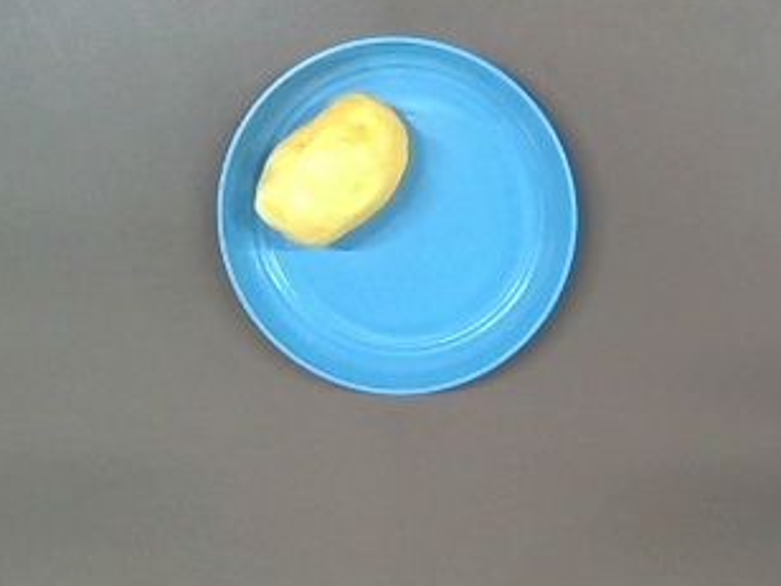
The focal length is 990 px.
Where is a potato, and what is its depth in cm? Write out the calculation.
Position in the image: (333, 166)
Opposite edges: (276, 229), (394, 111)
Apparent size = √((394 - 276)² + (229 - 111)²) = 167 px
Real size ≈ 8.9 cm
Depth = focal length · real size / apparent size = 990 · 8.9 / 167 = 52.8 cm
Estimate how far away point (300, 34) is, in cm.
55.3
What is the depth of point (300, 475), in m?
0.589
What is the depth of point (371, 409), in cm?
58.3
